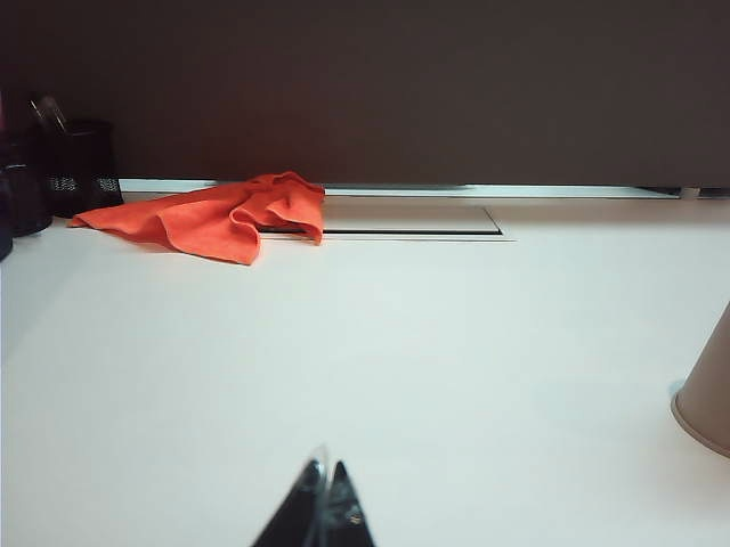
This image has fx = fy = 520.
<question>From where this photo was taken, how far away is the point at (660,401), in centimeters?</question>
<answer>About 35.9 centimeters.</answer>
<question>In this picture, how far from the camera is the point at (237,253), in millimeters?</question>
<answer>About 534 millimeters.</answer>
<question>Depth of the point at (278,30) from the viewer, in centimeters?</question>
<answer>About 59.9 centimeters.</answer>
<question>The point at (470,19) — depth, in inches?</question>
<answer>About 23.9 inches.</answer>
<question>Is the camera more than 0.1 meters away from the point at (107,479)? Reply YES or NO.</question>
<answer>YES.</answer>
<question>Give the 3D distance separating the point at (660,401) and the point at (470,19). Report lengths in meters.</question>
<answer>About 0.467 meters.</answer>
